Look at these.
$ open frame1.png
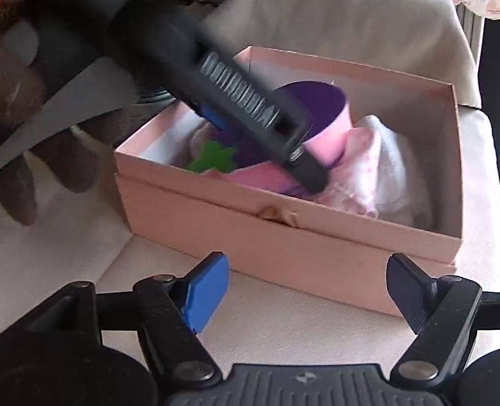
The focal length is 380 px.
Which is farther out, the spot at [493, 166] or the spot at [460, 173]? the spot at [493, 166]
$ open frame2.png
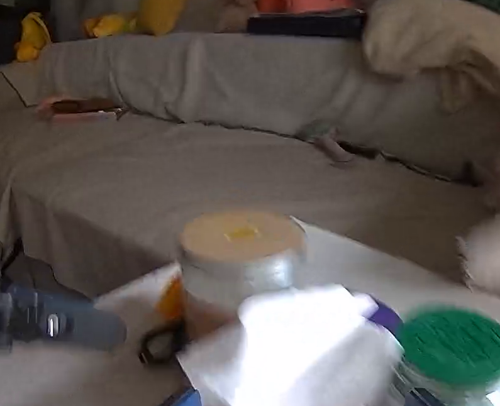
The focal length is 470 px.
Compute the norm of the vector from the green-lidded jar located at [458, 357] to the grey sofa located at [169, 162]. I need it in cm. roughly 85.1cm
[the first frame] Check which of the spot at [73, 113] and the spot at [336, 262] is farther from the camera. the spot at [336, 262]
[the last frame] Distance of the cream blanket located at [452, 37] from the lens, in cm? roughly 83.4cm
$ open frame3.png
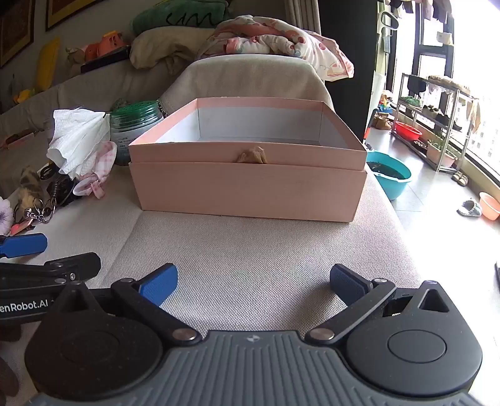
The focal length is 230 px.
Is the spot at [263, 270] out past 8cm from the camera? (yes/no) yes
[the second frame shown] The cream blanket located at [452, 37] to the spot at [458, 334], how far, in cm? roughly 79.7cm
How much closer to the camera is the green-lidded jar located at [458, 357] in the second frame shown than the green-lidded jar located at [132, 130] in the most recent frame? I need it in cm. 4.0cm
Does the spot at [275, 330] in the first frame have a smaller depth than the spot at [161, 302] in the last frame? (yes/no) no
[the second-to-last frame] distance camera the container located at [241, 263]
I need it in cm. roughly 24.3cm
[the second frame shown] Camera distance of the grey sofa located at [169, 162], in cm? roughly 98.6cm
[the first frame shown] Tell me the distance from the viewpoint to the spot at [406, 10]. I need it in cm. roughly 34.1cm
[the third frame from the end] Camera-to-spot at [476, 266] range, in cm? roughly 21.8cm
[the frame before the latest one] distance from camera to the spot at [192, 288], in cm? roughly 25.9cm
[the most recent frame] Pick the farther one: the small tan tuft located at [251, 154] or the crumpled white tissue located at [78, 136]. the crumpled white tissue
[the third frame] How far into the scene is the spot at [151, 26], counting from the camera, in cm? roughly 73.5cm
